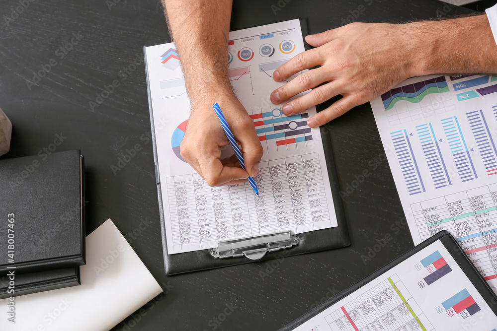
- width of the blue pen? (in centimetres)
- 0.7 cm
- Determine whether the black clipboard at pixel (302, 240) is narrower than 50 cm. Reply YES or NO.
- YES
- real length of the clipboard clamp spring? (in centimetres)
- 11.0 cm
